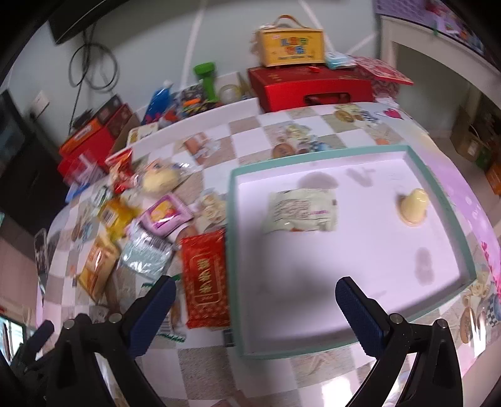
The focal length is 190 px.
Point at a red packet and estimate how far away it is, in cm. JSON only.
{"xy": [205, 279], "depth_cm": 20.4}
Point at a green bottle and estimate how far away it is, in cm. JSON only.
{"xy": [207, 78], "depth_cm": 49.5}
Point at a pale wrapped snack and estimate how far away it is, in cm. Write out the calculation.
Location: (302, 211)
Opposite edges: (267, 210), (337, 209)
Size in pixels = √((337 - 267)² + (210 - 209)²) = 70 px
Physical size ≈ 8.5 cm
Depth = focal length × physical size / size in pixels = 190 × 8.5 / 70 = 23.1 cm
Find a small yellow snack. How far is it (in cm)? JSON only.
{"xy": [413, 207], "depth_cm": 17.4}
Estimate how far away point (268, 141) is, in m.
0.321
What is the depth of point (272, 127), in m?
0.337
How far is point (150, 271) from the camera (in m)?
0.207
